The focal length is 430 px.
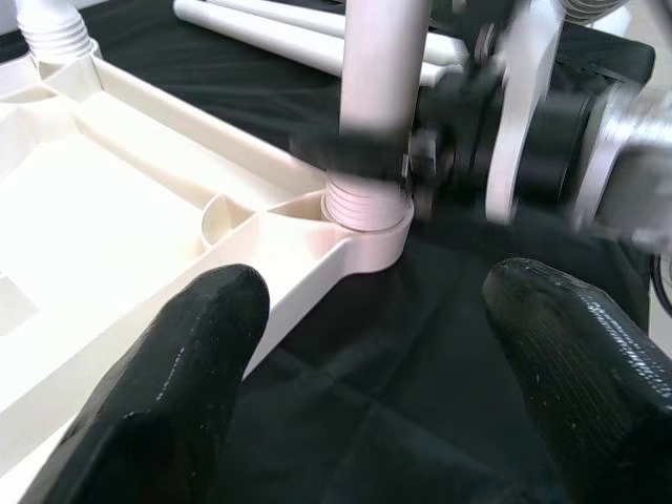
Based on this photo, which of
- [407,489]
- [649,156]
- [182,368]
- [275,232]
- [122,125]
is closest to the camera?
[182,368]

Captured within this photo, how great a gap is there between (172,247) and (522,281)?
21.5cm

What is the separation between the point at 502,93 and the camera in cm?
17.0

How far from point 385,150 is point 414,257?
0.09 m

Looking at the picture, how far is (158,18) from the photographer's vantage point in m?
0.51

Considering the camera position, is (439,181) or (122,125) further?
(122,125)

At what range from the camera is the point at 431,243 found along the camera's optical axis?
27.9 centimetres

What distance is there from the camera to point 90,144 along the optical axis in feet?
1.03

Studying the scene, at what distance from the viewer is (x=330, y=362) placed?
232 millimetres

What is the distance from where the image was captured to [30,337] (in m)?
0.22

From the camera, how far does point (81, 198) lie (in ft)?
0.92

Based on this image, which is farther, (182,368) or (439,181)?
(439,181)

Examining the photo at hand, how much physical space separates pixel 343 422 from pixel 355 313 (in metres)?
0.06

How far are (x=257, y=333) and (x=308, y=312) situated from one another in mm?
155

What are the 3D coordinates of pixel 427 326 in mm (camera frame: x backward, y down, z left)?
(-243, 43, -51)

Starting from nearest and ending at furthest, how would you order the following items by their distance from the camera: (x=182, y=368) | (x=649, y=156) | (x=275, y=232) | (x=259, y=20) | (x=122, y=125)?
(x=182, y=368) → (x=649, y=156) → (x=275, y=232) → (x=122, y=125) → (x=259, y=20)

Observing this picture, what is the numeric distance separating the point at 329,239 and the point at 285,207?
0.112 ft

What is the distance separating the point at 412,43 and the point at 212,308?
0.501 feet

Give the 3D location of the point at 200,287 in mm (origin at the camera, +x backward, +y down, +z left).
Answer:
(-82, 7, 26)

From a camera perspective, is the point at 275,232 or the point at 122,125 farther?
the point at 122,125

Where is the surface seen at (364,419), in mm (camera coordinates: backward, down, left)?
(-213, 84, -13)

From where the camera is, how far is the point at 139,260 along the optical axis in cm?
24.6

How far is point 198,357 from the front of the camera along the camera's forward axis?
64mm
